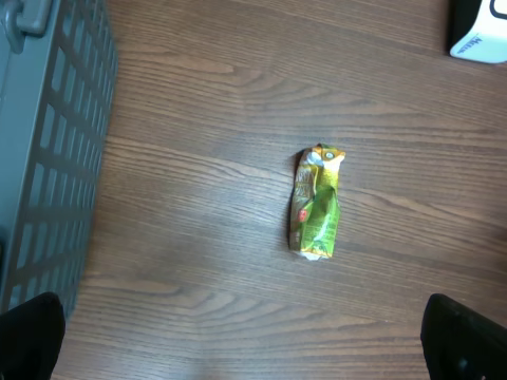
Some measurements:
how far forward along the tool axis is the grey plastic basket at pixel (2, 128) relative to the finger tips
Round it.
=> 4 in
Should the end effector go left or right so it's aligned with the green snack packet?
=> right
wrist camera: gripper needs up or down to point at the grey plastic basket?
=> up
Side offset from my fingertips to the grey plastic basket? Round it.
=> left 5 in
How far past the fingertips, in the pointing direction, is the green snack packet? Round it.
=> 11 in
